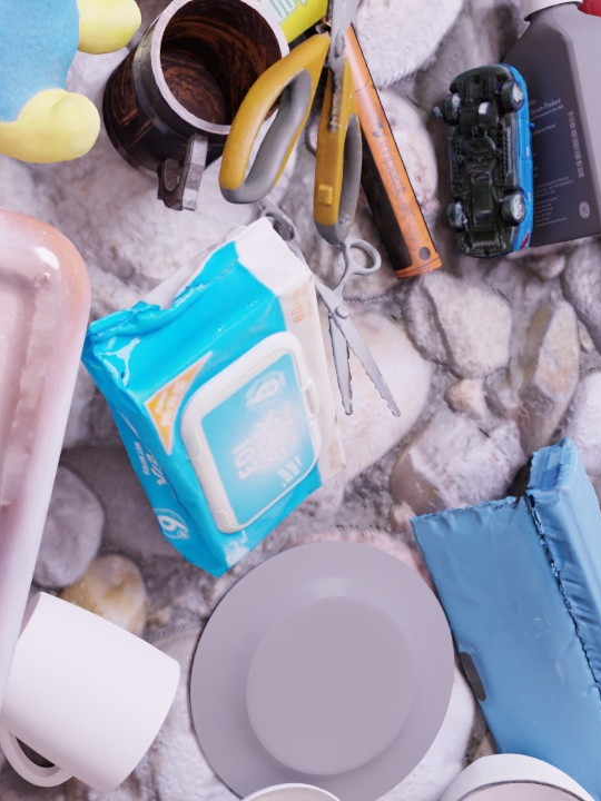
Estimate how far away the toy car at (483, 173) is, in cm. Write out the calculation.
Endpoints: (477, 66), (499, 256)
True size ≈ 12.2 cm
Apparent size = √((499 − 477)² + (256 − 66)²) = 191 px
Focal length ≈ 1020 px
Depth = focal length × true size ÷ apparent size = 1020 × 12.2 ÷ 191 = 65.2 cm
